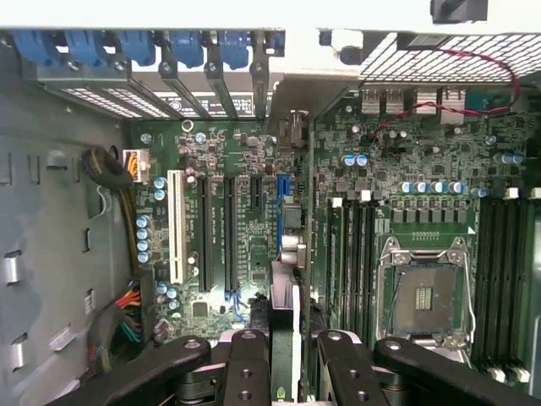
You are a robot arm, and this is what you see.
[request] What depth does the camera see the motherboard at pixel (423, 161) at? In centimetres, please. Just the number.
[reply] 26.1
[request] Which object lies further away from the lens, the gpu at pixel (285, 292) or the spot at (456, 235)?
[reply] spot at (456, 235)
[request] Looking from the camera, how much further away is the spot at (461, 158) than the spot at (259, 315)? In centimetres, please. Just the number.
[reply] 12.8
[request] the depth at the spot at (334, 251)? In centimetres, please. Just the number.
[reply] 26.1
[request] How far is the spot at (487, 240) from where the picture was taken? In centimetres, please. Just the number.
[reply] 26.6
